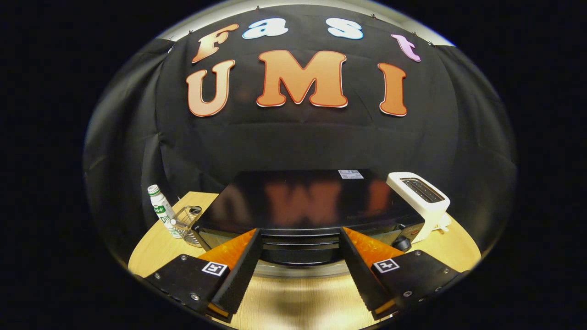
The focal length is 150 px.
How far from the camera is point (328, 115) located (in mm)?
537

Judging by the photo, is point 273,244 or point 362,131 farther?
point 362,131

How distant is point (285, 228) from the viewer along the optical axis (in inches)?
6.06

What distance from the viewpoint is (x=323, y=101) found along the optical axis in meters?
0.513

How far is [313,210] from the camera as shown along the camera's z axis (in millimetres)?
183

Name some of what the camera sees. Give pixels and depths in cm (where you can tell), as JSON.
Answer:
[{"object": "green-capped bottle", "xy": [161, 208]}, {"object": "dark knob", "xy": [402, 243], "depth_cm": 15.1}, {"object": "white slot toaster", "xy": [419, 199], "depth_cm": 24.2}, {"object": "wooden table", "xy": [298, 298]}, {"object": "toaster oven", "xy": [302, 206], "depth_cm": 19.2}, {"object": "wire holder", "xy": [187, 225]}]

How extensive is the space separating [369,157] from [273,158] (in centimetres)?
41.5

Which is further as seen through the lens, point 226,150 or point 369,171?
point 226,150

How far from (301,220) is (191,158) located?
29.44 inches

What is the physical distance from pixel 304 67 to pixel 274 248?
647mm

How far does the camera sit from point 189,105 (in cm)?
52.4

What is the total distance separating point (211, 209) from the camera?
181 mm

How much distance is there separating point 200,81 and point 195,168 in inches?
20.52

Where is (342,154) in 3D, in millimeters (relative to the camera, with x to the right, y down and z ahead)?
(184, -80, 597)

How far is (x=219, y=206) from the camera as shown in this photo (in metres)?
0.188

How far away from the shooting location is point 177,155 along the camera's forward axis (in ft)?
2.090

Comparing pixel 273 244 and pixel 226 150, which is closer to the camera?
pixel 273 244

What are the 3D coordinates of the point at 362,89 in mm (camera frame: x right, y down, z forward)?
(261, -379, 483)
